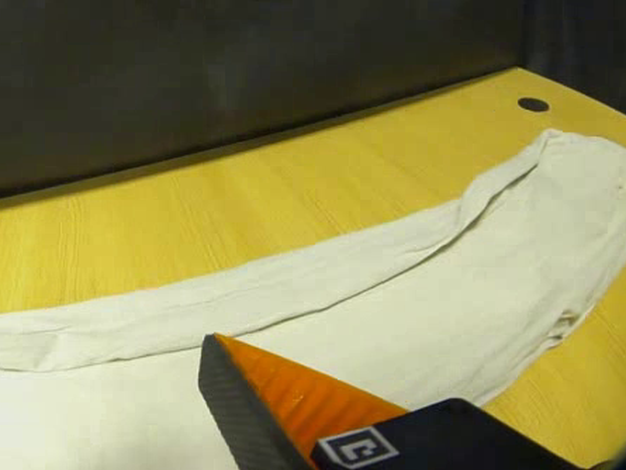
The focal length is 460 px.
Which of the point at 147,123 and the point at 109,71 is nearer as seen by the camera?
the point at 109,71

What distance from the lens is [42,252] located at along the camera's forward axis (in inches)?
16.09

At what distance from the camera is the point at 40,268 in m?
0.39

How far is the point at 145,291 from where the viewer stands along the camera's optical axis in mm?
361

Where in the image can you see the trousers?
(259, 341)

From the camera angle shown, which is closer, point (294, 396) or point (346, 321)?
point (294, 396)

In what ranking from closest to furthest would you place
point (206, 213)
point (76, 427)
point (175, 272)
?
1. point (76, 427)
2. point (175, 272)
3. point (206, 213)

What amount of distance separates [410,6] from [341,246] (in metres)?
0.41

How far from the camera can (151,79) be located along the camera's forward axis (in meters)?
0.45

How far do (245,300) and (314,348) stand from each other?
77 millimetres

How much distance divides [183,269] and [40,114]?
259mm

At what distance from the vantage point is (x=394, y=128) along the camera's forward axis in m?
0.63

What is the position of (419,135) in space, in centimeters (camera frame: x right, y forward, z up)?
(15.7, 61.1, 14.1)

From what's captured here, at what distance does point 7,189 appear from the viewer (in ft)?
1.50

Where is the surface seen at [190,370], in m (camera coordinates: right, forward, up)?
(-0.075, 0.294, -0.107)

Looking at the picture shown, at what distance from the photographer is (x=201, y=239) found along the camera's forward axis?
434 mm

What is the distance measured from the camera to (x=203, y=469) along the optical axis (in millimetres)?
229

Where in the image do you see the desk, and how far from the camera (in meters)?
(90, 228), 0.447 meters

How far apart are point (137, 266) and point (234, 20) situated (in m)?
0.32
